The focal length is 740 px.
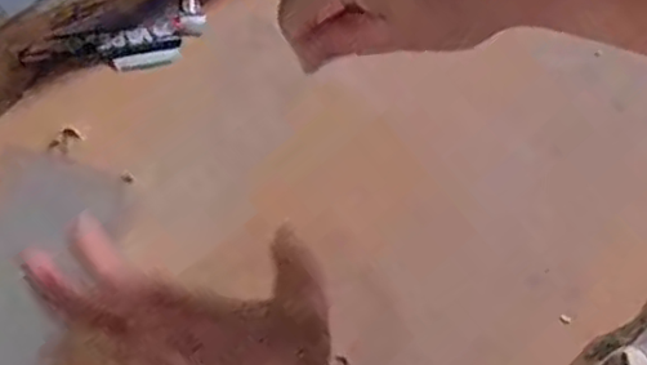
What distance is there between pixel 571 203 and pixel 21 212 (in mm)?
428

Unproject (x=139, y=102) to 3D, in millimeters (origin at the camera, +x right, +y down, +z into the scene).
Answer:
(-145, -66, 642)

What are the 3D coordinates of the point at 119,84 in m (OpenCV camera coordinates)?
(-0.164, -0.082, 0.652)

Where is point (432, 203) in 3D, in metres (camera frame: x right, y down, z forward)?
(0.084, 0.016, 0.552)

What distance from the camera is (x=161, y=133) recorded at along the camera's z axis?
24.91 inches

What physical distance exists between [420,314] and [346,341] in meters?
0.058

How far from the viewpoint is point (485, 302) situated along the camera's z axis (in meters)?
0.538

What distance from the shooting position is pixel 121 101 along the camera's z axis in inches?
25.40

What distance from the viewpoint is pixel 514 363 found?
0.526 metres

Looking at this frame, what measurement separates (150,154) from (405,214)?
0.715 ft

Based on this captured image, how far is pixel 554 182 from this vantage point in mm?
537

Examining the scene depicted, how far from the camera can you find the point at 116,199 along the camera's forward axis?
617 millimetres

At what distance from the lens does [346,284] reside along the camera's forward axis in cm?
54.5

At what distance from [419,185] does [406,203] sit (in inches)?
0.66

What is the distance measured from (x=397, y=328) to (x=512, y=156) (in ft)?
0.503

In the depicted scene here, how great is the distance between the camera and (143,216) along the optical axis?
24.09 inches

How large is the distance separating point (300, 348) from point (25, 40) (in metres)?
0.418

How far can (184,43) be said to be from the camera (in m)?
0.649
